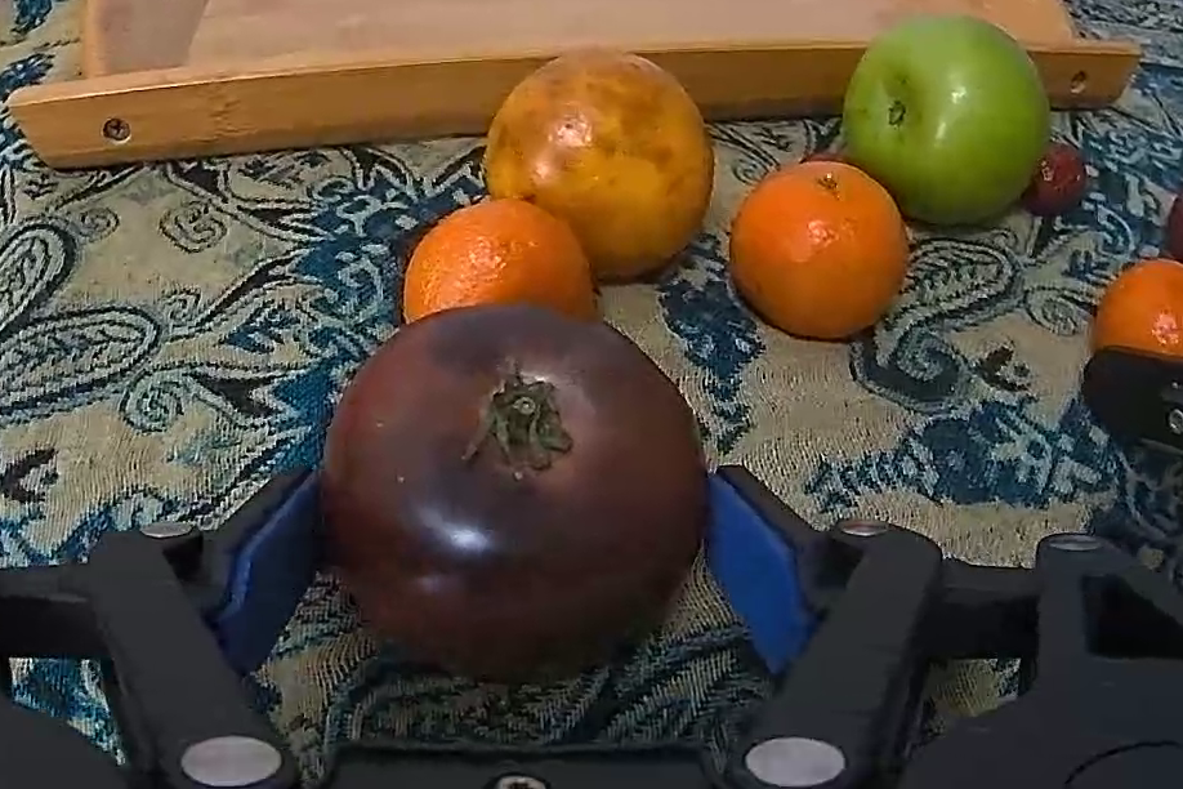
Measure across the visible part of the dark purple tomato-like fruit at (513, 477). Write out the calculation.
Real size ~ 6.3 cm
Opposite edges: (513, 306), (513, 681)
Size in the image = 681 - 306 = 375 px
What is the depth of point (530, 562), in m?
0.137
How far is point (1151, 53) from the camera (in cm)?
38.1
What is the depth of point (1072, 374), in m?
0.206
